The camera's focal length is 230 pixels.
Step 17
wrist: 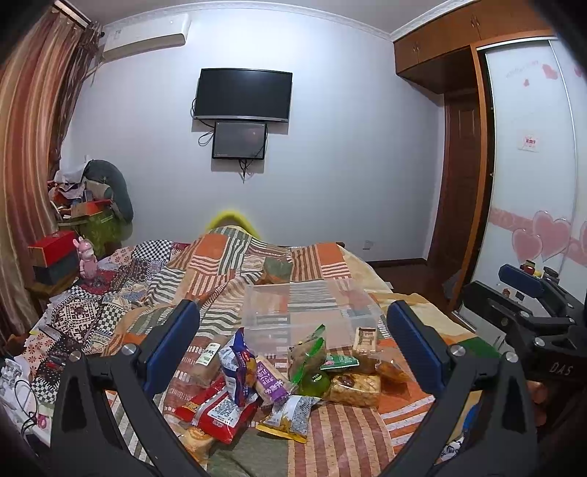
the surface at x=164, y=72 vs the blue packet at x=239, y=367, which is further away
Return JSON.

{"value": "surface at x=164, y=72"}

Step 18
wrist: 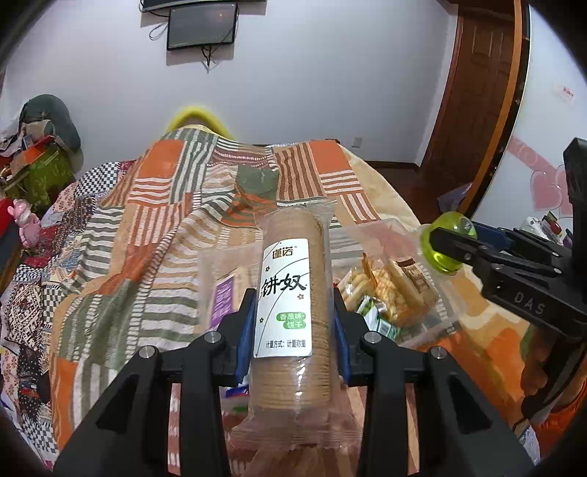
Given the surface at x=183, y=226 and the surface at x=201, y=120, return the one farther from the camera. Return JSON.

{"value": "surface at x=201, y=120"}

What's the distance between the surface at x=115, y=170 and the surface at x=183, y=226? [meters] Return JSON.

{"value_m": 0.66}

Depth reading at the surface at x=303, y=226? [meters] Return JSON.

{"value_m": 0.13}

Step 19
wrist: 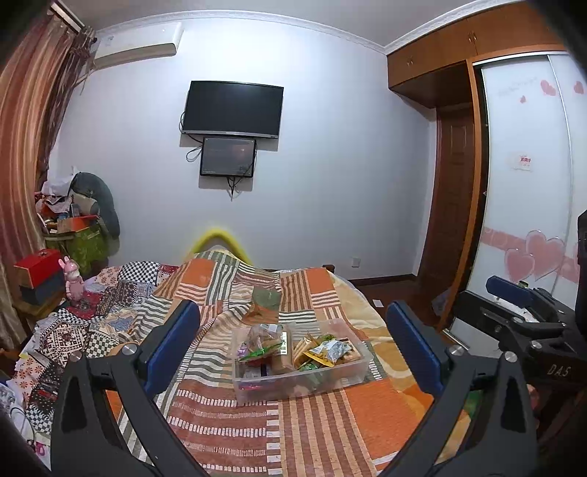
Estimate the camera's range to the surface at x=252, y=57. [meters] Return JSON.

{"value_m": 1.38}

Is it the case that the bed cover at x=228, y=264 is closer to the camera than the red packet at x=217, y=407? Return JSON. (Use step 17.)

{"value": false}

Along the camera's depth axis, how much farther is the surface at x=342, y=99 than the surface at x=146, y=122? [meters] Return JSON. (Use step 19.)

{"value_m": 0.38}

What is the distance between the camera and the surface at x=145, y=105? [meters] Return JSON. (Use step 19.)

{"value_m": 1.25}

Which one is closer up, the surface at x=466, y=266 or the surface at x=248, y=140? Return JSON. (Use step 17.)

{"value": "surface at x=466, y=266"}

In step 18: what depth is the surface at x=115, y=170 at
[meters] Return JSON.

{"value_m": 0.65}

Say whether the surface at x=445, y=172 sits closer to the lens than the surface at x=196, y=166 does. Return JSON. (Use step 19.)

{"value": false}

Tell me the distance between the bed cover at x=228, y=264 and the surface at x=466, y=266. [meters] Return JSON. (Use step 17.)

{"value_m": 1.41}

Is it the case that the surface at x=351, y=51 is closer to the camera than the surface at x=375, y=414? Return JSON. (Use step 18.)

{"value": false}

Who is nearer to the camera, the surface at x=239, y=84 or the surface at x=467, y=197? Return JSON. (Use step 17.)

{"value": "surface at x=239, y=84"}

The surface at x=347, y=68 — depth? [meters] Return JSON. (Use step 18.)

{"value_m": 1.24}

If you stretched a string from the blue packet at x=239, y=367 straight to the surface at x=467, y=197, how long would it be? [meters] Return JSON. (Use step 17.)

{"value_m": 2.30}

